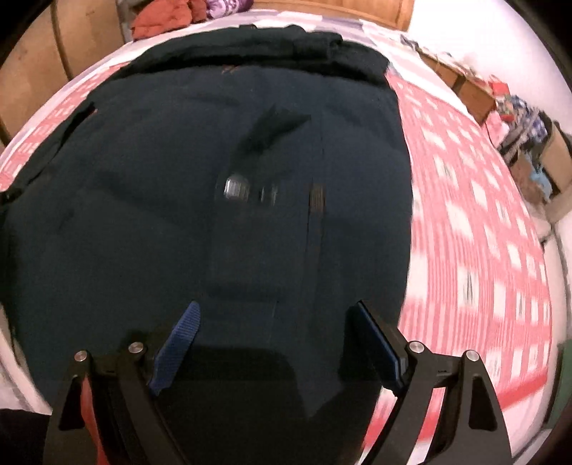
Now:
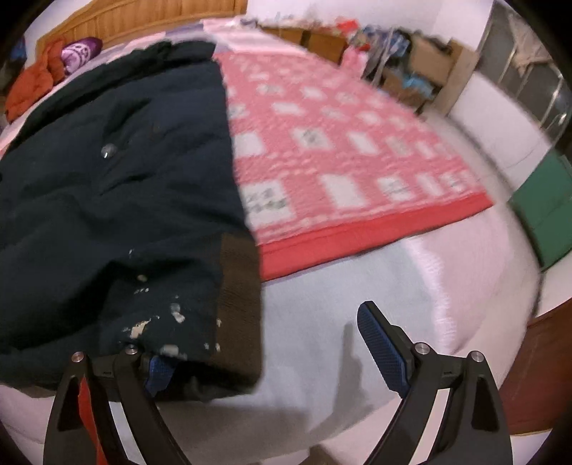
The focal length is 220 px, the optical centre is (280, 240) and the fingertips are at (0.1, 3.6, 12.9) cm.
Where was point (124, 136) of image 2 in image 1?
[267, 174]
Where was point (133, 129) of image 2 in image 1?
[282, 169]
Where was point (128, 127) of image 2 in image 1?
[276, 159]
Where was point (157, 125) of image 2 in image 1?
[319, 188]
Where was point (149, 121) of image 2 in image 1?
[307, 168]
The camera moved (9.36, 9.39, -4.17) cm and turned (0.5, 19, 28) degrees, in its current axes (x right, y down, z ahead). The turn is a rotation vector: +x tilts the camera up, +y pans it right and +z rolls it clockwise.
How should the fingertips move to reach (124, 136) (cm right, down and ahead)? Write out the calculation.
Match in image 1: (267, 174)
Lens distortion: too large to triangulate
Depth by eye ~ 17.0 cm
Right of the camera ~ -16.5 cm
Down from the camera ~ -11.0 cm
Offset = (right, down, depth) - fingertips = (-16.5, -11.0, 17.0) - (0.1, 3.6, 12.9) = (-16.6, -14.6, 4.1) cm
Is that point where the fingertips would close? no
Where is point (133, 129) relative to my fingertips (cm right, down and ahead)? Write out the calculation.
Match in image 1: (282, 169)
Lens distortion: too large to triangulate
Depth by eye ~ 17.7 cm
Right of the camera ~ -16.1 cm
Down from the camera ~ -12.1 cm
Offset = (right, down, depth) - fingertips = (-16.1, -12.1, 17.7) - (0.1, 3.6, 12.9) = (-16.2, -15.7, 4.8) cm
Is that point where the fingertips would close? no
